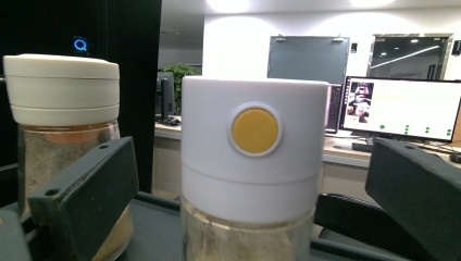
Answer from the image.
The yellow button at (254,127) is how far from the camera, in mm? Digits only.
82
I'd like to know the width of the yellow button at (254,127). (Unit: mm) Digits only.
16
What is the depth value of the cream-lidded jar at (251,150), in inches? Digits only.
3.3
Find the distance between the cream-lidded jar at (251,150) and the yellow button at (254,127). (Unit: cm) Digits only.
0.8
